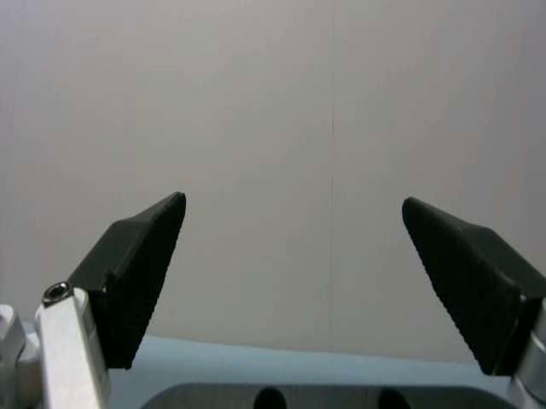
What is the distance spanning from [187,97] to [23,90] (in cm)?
61.2

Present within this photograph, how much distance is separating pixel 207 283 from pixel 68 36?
0.84 metres

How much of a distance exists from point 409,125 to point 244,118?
1.709ft

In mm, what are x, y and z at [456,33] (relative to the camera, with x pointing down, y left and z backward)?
(-408, -586, -862)

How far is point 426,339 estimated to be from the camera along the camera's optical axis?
31.55 inches

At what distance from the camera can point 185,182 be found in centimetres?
90.6

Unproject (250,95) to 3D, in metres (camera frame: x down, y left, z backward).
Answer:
(-0.272, 0.067, -0.909)

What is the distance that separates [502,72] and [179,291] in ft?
3.69

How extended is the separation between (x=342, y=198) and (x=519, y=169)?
1.704ft

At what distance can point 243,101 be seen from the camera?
910 millimetres

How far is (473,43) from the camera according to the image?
0.85 metres

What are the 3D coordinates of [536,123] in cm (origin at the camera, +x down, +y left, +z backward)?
(-18.6, -79.2, -81.9)

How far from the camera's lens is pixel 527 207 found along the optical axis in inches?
31.41

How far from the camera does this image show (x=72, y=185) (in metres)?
0.94

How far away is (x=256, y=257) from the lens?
87.0 centimetres

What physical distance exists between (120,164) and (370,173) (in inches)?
32.31

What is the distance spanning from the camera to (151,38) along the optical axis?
0.95 metres

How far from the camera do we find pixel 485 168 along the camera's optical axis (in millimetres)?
822
